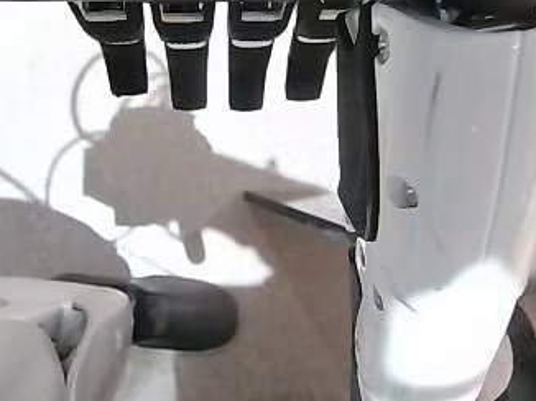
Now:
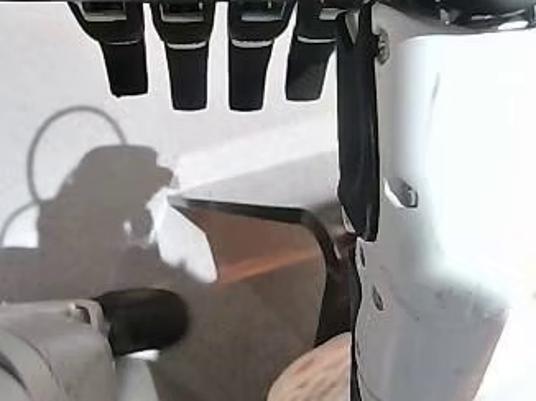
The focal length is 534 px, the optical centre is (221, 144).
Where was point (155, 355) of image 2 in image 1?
[186, 361]
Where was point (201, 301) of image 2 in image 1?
[252, 317]
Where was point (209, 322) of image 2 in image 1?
[255, 344]
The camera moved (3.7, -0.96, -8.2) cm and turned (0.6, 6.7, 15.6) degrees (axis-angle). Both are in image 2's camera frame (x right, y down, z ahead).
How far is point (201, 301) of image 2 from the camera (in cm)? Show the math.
In image 1: (252, 317)
Lens distortion: small
Corrected for the turn = (252, 317) rotated by (-0.6, -6.7, -15.6) degrees = (236, 316)
Disparity in x = 236 - 201 = 35 px
Pixels from centre = 236 - 221 = 15 px
Depth = (focal length × move right - pixels from centre × move ahead) / disparity = (534 × 3.7 - 15 × (-8.2)) / 35 = (1975.8 - (-123)) / 35 = 2098.8 / 35 = 60.0 cm
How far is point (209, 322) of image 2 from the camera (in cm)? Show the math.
In image 1: (255, 344)
Lens distortion: small
Corrected for the turn = (255, 344) rotated by (-0.6, -6.7, -15.6) degrees = (246, 341)
Disparity in x = 246 - 209 = 37 px
Pixels from centre = 246 - 221 = 25 px
Depth = (focal length × move right - pixels from centre × move ahead) / disparity = (534 × 3.7 - 25 × (-8.2)) / 37 = (1975.8 - (-205)) / 37 = 2180.8 / 37 = 58.9 cm
